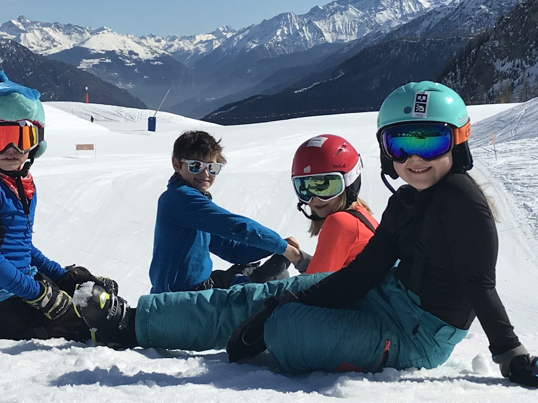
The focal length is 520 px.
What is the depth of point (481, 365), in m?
2.76
